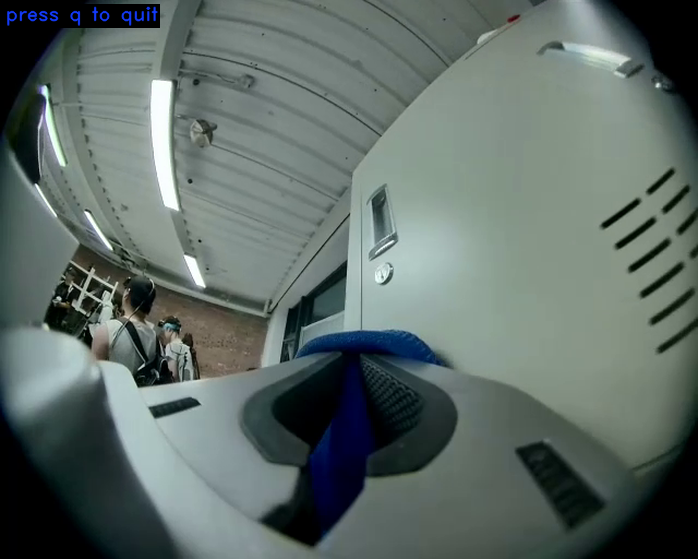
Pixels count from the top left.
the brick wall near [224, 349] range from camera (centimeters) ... 333
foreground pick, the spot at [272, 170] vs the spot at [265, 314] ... spot at [272, 170]
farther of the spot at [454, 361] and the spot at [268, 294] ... spot at [268, 294]
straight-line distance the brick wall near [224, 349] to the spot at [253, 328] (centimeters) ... 96
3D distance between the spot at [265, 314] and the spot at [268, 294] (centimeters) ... 79
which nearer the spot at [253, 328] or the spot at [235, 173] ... spot at [235, 173]
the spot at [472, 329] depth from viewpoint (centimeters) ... 7
